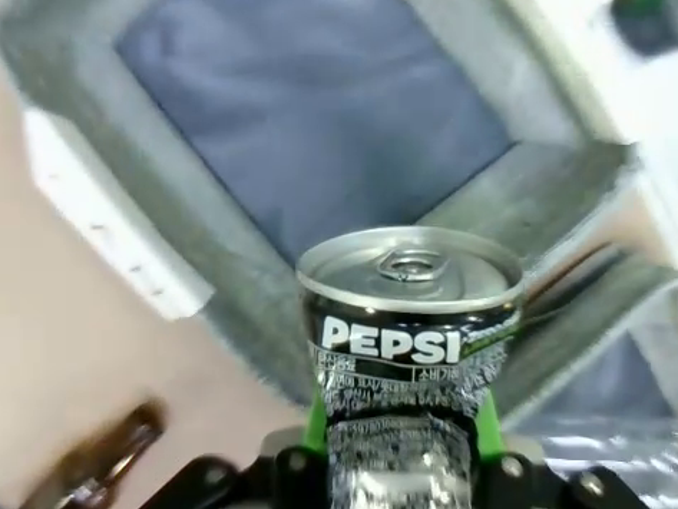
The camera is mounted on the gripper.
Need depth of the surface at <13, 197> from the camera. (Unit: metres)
Approx. 0.309 m.

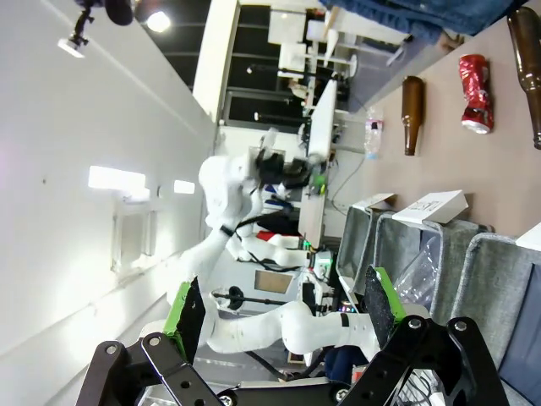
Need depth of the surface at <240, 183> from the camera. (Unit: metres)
Approx. 0.829 m.

